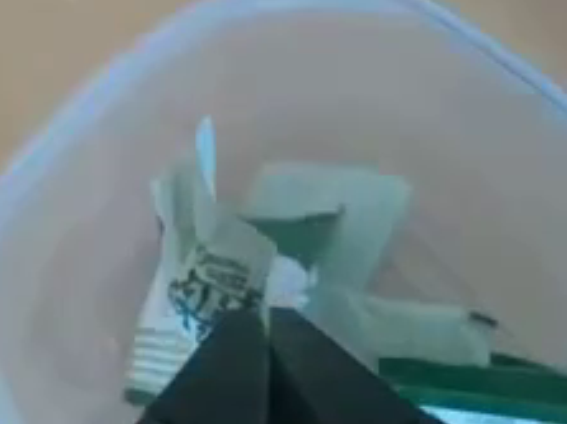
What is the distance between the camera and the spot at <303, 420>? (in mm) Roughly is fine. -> 79
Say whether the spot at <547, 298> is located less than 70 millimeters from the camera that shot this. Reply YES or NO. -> NO.
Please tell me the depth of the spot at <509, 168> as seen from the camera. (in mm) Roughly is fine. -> 168
